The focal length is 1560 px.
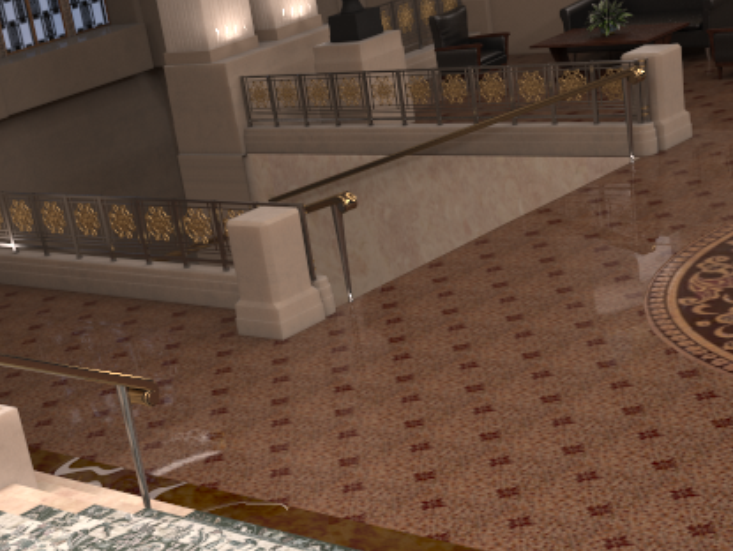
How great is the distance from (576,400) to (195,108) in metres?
9.62

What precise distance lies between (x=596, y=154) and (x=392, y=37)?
346cm

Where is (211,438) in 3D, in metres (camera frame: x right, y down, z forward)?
(-0.92, 0.95, 9.25)

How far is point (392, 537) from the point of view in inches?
297

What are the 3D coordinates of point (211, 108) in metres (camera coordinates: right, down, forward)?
(-1.70, -1.78, 17.53)

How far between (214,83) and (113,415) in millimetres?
8007

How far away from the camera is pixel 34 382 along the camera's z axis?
10872mm

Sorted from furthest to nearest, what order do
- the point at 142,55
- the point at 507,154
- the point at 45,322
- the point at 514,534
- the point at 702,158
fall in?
the point at 142,55 → the point at 507,154 → the point at 702,158 → the point at 45,322 → the point at 514,534

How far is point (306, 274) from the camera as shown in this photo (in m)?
11.0

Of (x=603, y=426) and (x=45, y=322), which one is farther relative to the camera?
(x=45, y=322)

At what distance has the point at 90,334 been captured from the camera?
11.8 m

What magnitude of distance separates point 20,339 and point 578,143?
5.49 meters

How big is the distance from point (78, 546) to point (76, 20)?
65.1ft

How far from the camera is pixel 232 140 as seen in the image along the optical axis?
688 inches

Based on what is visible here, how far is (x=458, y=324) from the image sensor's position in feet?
34.7

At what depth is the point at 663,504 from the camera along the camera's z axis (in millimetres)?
7468

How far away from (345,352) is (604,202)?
3425 mm

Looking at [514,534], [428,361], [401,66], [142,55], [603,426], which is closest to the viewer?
[514,534]

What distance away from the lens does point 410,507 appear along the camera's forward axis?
7861 millimetres

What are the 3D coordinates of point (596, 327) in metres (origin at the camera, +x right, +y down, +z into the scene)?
(1.44, 0.34, 10.07)

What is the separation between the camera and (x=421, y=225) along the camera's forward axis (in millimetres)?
16078

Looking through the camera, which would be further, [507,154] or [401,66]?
[401,66]

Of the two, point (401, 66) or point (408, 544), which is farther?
point (401, 66)
